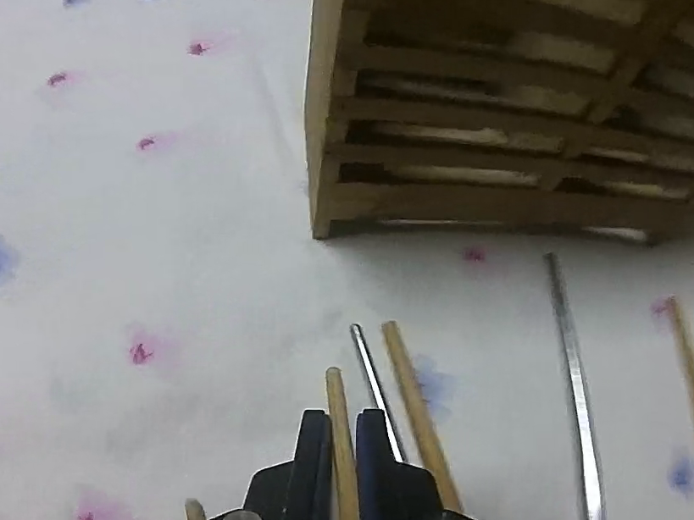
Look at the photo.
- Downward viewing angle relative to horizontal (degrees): 58°
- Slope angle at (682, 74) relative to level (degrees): 90°
